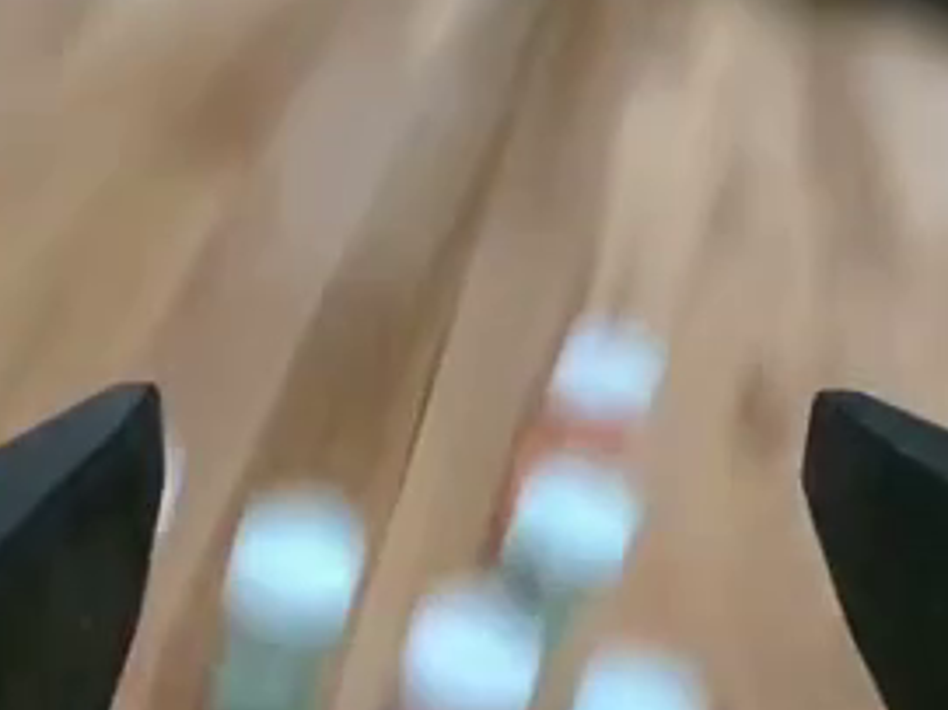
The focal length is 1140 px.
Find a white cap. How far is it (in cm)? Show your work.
Location: (474, 638)
Edge pixels: (406, 640), (532, 682)
Size in pixels = sqrt((532 - 406)^2 + (682 - 640)^2) = 133 px
Physical size ≈ 2.6 cm
Distance = focal length * physical size / size in pixels = 1140 * 2.6 / 133 = 22.3 cm
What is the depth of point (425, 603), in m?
0.296
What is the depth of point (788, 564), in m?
0.336
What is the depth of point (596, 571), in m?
0.238
